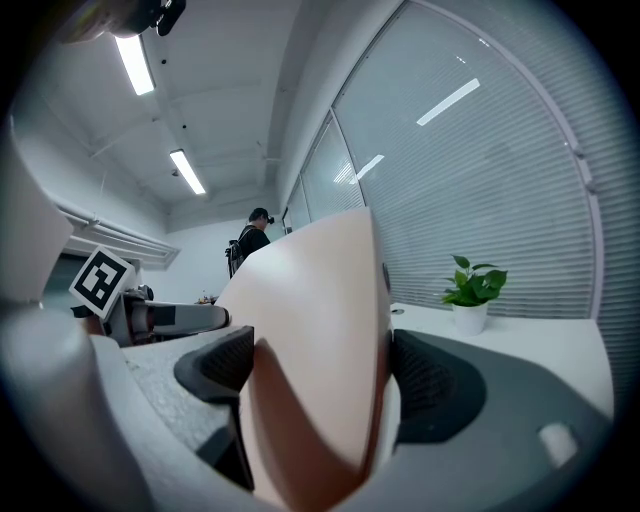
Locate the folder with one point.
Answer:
[321,299]

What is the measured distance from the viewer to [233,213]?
3.67 m

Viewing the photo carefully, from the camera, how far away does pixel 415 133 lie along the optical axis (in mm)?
556

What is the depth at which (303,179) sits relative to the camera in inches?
81.88

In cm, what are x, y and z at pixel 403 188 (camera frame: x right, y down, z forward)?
(45.5, -36.4, 72.8)

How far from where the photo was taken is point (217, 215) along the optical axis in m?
3.51

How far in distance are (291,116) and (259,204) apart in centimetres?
249.7

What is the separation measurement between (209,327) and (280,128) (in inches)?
132.48

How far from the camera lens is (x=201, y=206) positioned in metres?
3.37

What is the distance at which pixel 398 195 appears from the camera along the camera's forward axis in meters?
0.77

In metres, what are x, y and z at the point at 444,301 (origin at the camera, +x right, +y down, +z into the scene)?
(0.350, 0.132, 0.345)

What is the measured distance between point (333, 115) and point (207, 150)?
8.637 ft

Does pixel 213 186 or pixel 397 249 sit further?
pixel 213 186

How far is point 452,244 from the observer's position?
1.800 feet

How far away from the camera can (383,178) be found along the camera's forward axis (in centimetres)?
83.3

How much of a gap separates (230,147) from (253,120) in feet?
2.56

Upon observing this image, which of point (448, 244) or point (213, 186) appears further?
point (213, 186)
